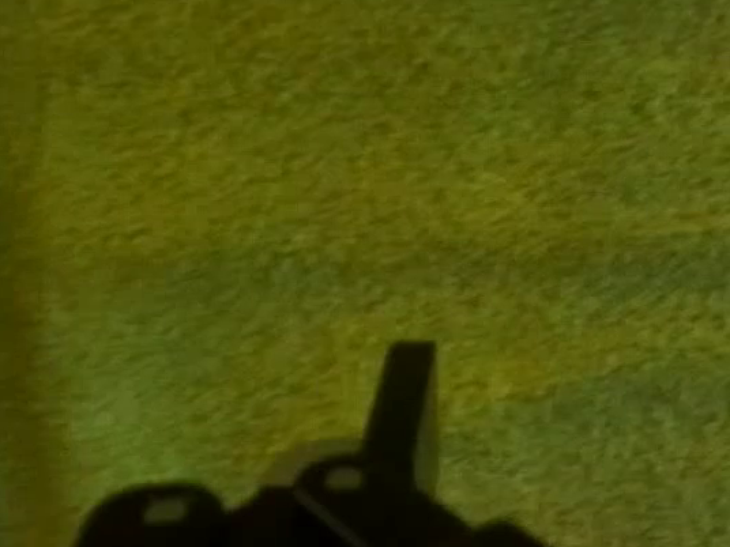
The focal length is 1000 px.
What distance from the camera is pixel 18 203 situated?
0.656 feet

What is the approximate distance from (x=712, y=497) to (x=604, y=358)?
39 millimetres

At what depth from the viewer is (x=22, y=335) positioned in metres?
0.208

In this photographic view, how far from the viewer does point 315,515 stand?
0.367ft

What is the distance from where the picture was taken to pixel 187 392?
208 mm

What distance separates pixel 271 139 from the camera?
0.623 ft

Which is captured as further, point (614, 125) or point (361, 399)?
point (361, 399)

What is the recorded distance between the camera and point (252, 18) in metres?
0.184

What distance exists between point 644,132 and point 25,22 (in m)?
0.114

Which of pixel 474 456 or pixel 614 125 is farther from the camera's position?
pixel 474 456

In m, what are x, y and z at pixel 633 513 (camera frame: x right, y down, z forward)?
(0.056, 0.050, 0.203)

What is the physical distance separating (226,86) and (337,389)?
0.206ft

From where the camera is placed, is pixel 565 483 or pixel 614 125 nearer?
pixel 614 125

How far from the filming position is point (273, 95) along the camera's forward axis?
187mm

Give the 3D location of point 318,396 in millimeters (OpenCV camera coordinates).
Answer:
(-9, 24, 204)

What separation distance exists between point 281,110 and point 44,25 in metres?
0.044

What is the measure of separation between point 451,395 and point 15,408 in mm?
87

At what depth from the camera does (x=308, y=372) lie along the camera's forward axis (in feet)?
0.665

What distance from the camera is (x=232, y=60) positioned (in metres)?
0.186

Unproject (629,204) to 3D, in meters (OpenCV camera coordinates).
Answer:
(0.050, -0.013, 0.183)
